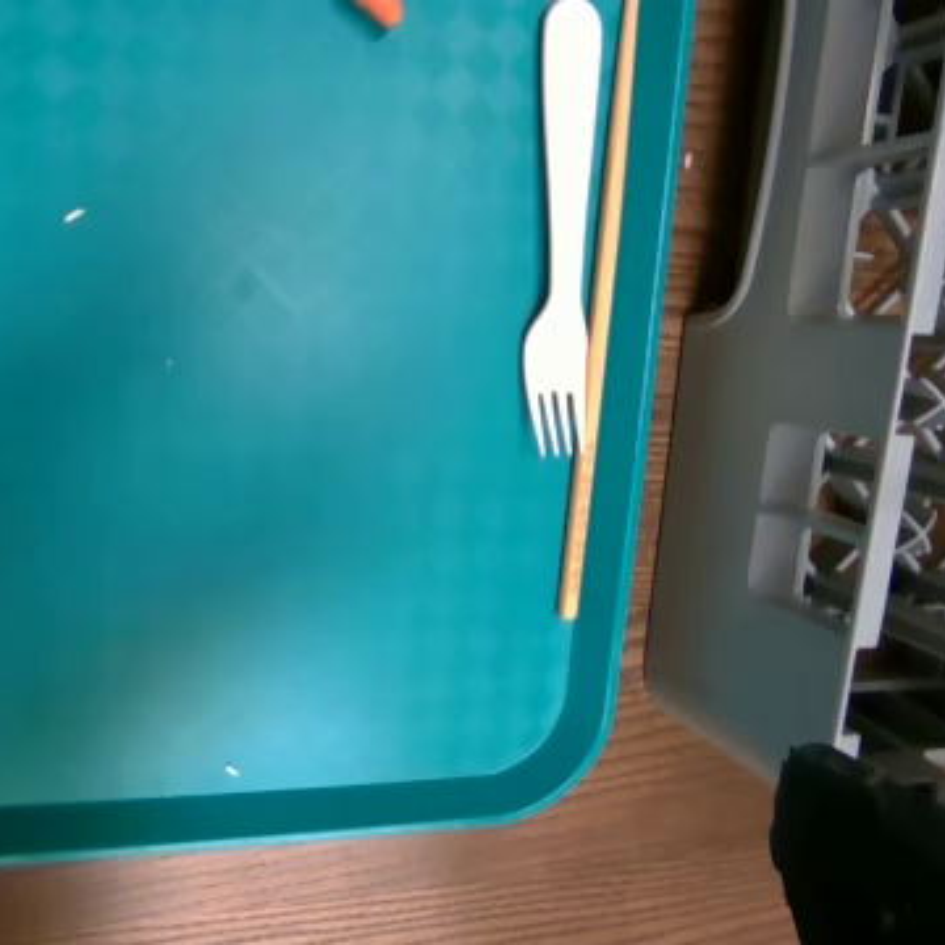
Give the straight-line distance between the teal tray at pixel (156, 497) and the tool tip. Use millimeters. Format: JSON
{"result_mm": 220}
